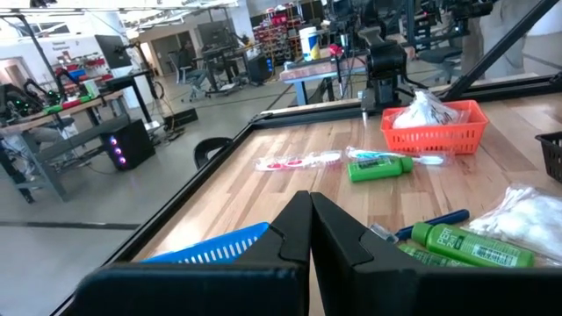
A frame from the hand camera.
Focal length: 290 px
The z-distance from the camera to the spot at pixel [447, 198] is 14.6 inches.
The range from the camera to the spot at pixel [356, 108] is 29.3 inches.
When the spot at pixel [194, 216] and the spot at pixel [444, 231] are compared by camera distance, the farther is the spot at pixel [194, 216].
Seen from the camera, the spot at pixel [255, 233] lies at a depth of 12.4 inches.
